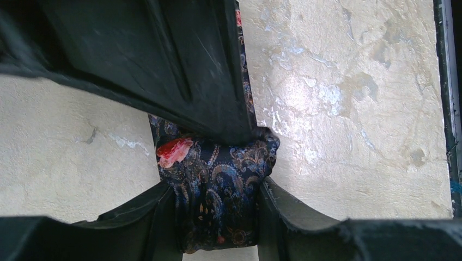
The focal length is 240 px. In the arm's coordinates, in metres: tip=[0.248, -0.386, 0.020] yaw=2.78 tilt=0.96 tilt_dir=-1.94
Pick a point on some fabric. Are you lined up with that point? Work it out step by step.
Fabric: at (214, 172)
Spot straight below the gripper: (222, 170)
Gap right in the image ~ -0.003 m
Gap up in the image ~ 0.001 m
Image right, in the arm's axes = (cos(yaw), sin(yaw)) = (cos(2.78), sin(2.78)) = (-0.935, 0.354)
Image up, in the arm's axes = (-sin(yaw), cos(yaw)) = (-0.354, -0.935)
Move = gap right * image right + gap up * image up = -0.003 * (-0.935, 0.354) + 0.001 * (-0.354, -0.935) = (0.002, -0.002) m
New position = tip + move = (0.248, -0.386) + (0.002, -0.002) = (0.250, -0.388) m
Distance to move = sqrt(0.002**2 + (-0.002)**2) = 0.003 m
Lined up (within 0.02 m)? 0.003 < 0.02, so yes
